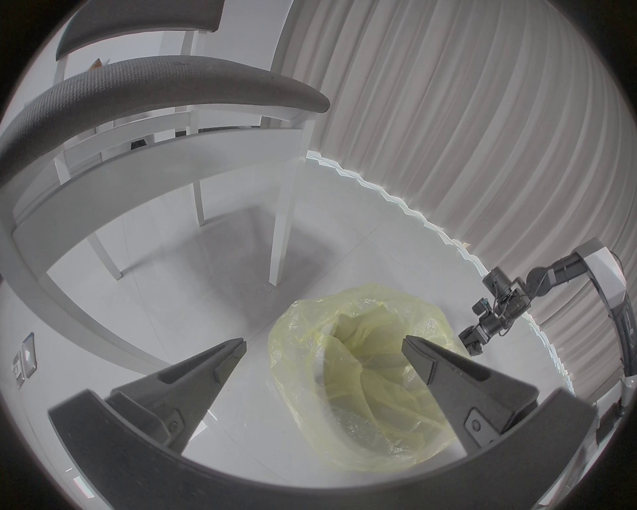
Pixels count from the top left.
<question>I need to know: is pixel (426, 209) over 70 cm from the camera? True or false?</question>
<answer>True</answer>
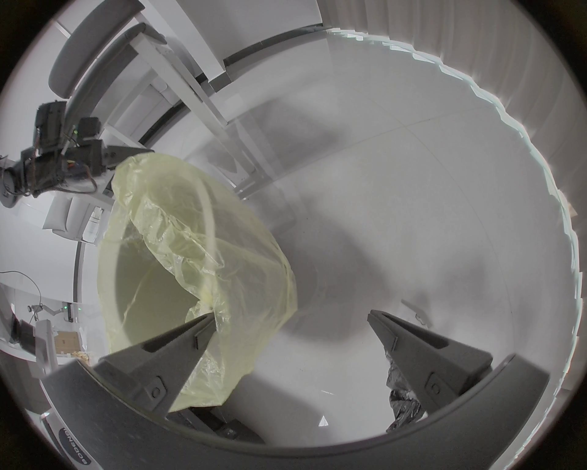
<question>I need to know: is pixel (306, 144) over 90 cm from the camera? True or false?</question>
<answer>False</answer>
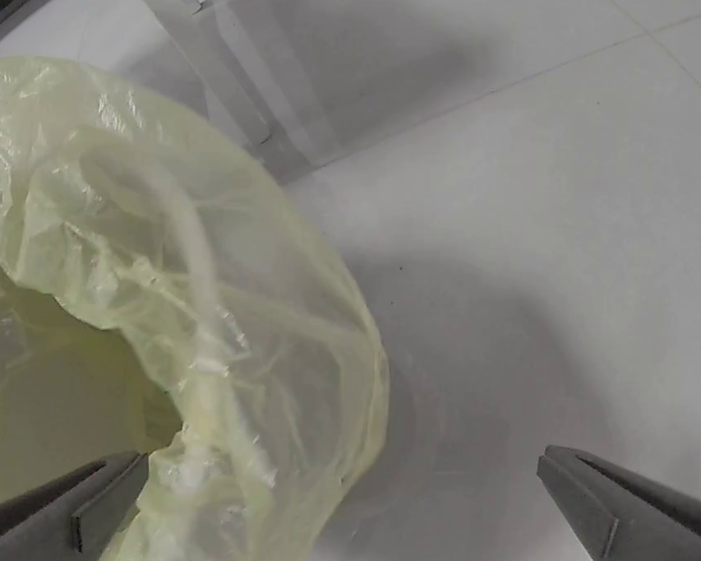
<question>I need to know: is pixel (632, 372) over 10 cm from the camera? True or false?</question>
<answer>True</answer>
